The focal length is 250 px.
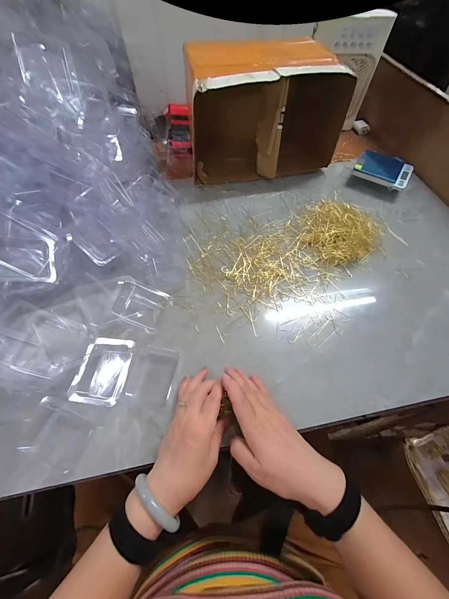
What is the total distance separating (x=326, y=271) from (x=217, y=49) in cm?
53.5

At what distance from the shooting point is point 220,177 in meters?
0.652

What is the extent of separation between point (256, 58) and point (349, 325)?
59.1 cm

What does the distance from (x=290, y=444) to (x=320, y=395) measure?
0.113 m

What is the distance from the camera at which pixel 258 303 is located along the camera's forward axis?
0.441 m

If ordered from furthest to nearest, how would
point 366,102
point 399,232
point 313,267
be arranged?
point 366,102
point 399,232
point 313,267

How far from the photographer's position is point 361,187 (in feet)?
2.096

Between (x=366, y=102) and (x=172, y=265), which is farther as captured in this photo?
(x=366, y=102)

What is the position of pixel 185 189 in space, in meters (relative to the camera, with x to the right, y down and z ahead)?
(-0.096, -0.271, 0.605)

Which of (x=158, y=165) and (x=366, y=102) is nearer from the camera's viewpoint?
(x=158, y=165)

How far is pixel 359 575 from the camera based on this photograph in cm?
25.0

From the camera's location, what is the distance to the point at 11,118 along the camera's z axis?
1.252 ft

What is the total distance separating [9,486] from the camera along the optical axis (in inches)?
12.11

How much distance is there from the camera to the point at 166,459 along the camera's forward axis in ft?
0.935

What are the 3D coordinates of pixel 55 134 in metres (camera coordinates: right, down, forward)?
(-0.297, -0.290, 0.433)

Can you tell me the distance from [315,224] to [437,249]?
264 millimetres

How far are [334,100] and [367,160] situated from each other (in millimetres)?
209

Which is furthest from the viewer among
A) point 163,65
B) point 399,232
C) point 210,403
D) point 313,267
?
point 163,65

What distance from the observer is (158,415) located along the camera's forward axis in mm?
344

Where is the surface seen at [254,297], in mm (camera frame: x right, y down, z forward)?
(55, -4, 447)

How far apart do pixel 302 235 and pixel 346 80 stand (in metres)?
0.322

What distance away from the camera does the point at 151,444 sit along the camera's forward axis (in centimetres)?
32.6
